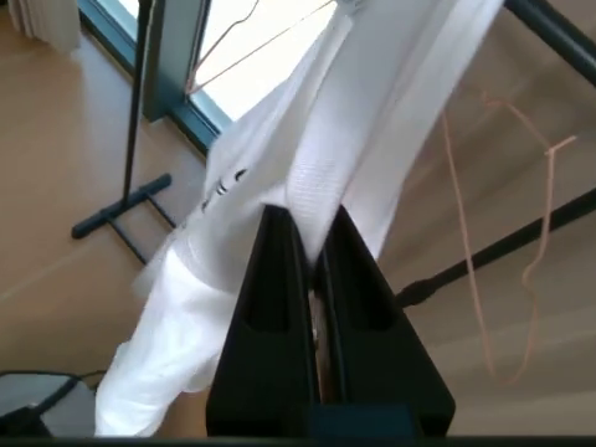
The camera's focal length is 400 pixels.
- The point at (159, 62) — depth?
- The camera is 137.5 cm from the point at (159, 62).
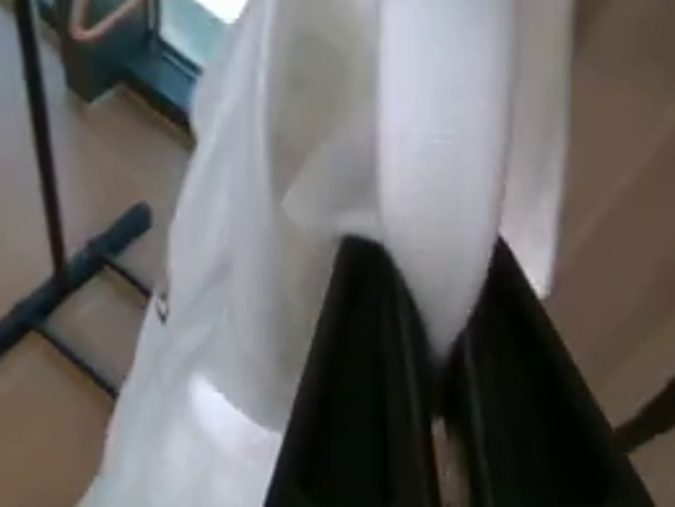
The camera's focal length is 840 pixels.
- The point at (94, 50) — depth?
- The camera is 157.4 cm from the point at (94, 50).
